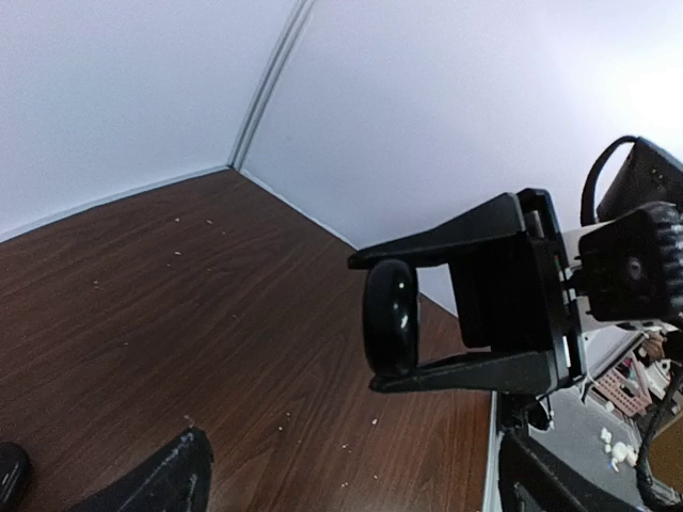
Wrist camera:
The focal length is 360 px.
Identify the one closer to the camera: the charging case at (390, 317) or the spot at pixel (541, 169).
charging case at (390, 317)
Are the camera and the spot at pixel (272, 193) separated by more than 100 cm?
no
